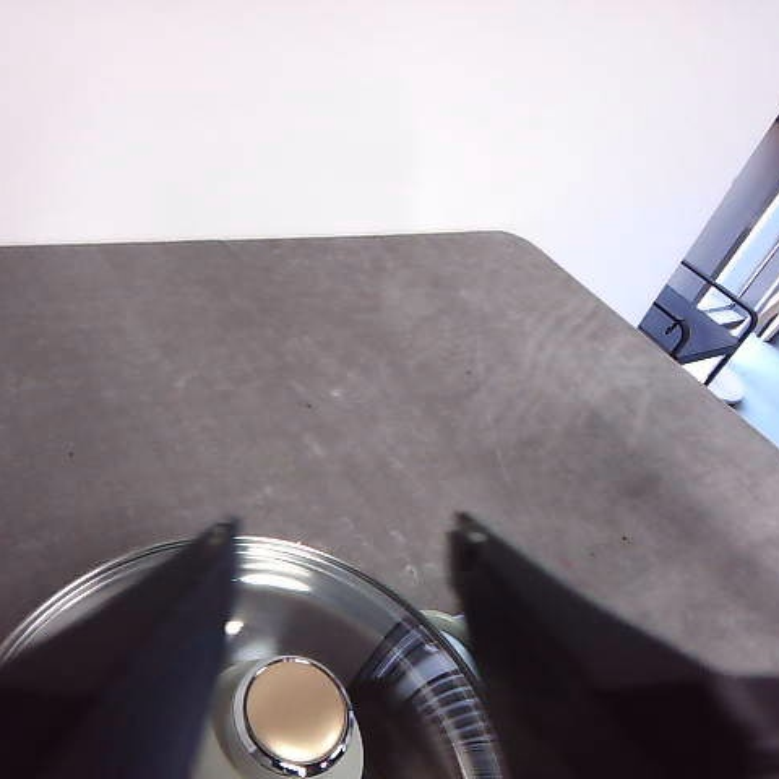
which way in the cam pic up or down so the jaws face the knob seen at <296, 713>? down
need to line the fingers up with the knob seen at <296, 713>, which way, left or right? left
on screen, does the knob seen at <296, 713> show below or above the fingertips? below
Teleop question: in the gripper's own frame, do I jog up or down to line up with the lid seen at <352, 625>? down
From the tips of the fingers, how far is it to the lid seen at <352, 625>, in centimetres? ~28.1 cm
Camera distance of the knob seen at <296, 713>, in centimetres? ~26.8 cm
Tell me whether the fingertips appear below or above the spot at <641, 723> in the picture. above
